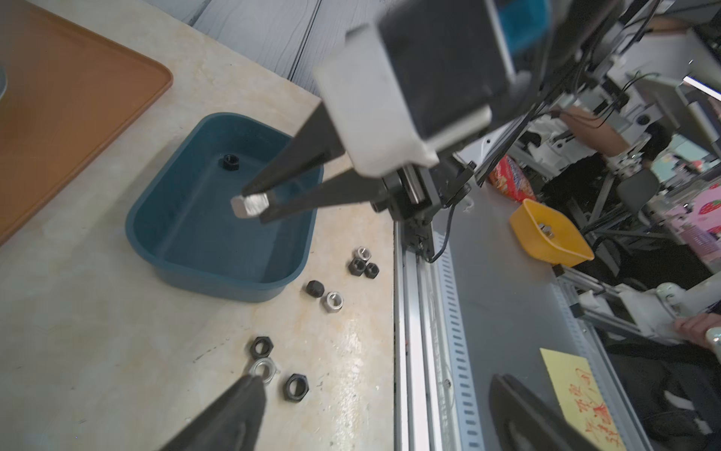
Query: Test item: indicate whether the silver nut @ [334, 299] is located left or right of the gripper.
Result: Left.
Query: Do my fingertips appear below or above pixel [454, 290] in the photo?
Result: Below.
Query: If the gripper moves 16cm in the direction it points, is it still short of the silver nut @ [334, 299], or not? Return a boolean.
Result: True
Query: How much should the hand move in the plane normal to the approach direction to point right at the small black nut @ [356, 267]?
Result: 1.8cm to the left, 12.5cm down.
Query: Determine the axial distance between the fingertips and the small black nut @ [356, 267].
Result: 26.8cm.
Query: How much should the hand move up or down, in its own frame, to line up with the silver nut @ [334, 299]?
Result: 13.6cm down.
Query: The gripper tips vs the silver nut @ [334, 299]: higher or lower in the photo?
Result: Lower.
